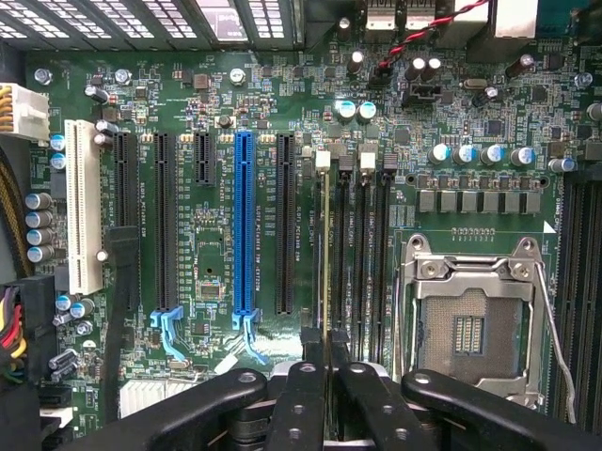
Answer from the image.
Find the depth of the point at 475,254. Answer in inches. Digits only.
7.4
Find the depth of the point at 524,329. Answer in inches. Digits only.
7.4
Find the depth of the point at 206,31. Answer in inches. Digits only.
6.6
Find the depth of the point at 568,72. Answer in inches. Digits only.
7.1
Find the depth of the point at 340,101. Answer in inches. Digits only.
7.3
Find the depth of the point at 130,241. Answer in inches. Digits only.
6.8
